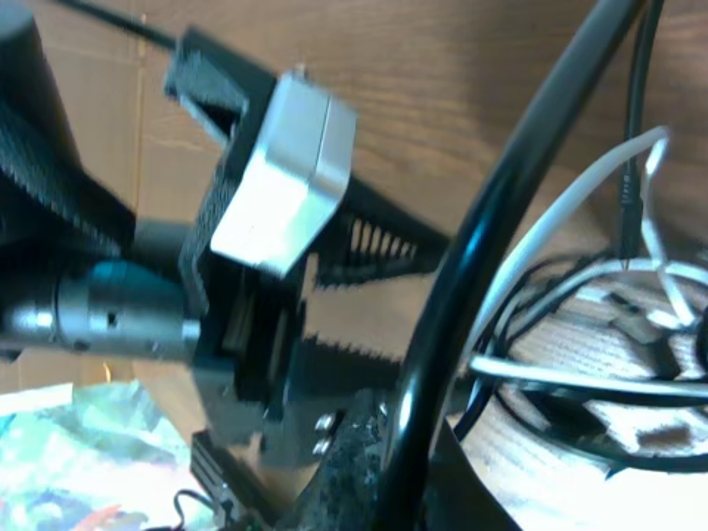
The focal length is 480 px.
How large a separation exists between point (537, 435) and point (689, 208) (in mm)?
151

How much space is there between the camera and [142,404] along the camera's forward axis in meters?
1.008

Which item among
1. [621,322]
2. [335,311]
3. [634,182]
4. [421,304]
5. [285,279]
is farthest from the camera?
[335,311]

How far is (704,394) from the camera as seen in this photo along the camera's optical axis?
0.202 m

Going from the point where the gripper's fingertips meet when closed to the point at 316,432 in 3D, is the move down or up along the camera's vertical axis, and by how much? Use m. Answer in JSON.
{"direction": "down", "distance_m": 0.021}

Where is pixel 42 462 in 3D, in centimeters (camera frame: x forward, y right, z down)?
(92.3, -58.1, 36.8)

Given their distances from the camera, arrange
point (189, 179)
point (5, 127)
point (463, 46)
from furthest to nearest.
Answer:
point (189, 179) → point (463, 46) → point (5, 127)

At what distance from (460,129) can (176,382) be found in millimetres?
635

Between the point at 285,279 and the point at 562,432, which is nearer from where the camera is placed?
the point at 285,279

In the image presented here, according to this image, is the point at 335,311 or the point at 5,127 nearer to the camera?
the point at 5,127

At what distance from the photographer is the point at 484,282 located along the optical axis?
64 millimetres

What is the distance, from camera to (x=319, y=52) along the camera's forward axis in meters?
0.444

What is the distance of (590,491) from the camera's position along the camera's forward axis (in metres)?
0.260

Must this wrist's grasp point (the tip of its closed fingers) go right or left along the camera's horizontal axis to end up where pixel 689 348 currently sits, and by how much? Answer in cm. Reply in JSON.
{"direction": "right", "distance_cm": 15.6}

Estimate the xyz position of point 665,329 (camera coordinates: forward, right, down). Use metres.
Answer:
(0.227, 0.155, 0.032)

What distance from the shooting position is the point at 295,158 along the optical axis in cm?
11.5

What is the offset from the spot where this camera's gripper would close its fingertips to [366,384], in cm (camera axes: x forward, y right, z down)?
(5.9, -0.1, 0.4)

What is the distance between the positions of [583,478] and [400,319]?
0.165 metres

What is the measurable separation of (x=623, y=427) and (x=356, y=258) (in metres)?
0.168

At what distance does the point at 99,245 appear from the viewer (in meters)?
0.173

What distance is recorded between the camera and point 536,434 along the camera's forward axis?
0.919ft

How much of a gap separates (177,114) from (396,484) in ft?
2.483

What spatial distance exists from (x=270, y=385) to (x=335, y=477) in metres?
0.097

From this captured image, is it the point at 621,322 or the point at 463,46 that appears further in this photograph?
the point at 463,46

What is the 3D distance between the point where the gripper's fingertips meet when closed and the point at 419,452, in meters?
0.031

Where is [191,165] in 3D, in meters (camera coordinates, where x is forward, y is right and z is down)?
(0.690, -0.229, -0.141)

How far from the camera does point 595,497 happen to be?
25.7 centimetres
